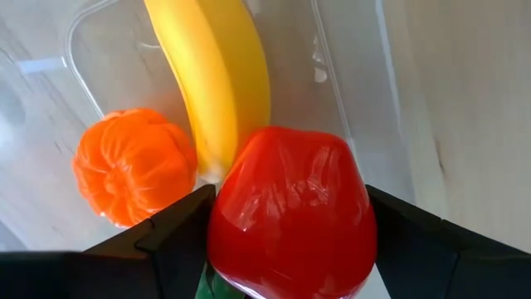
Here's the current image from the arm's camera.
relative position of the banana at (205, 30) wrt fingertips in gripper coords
left by 29 millimetres; up by 62 millimetres; back by 9 millimetres
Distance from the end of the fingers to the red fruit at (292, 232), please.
37 millimetres
